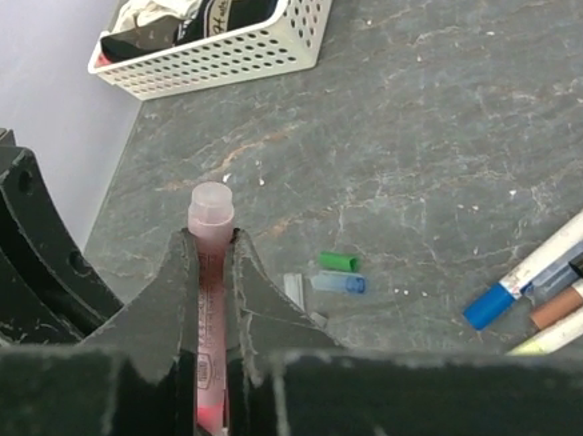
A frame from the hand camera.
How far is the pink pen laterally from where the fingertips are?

left: 0.1 cm

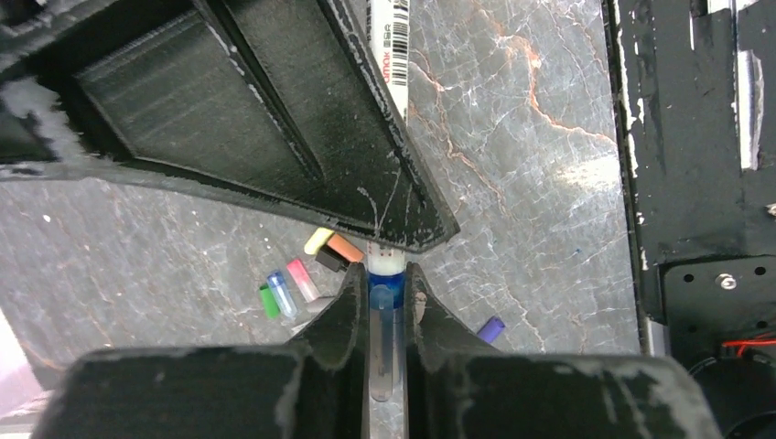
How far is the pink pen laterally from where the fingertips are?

left: 8.5 cm

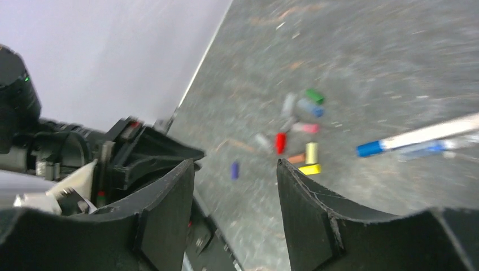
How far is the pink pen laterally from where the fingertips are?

right: 11.0 cm

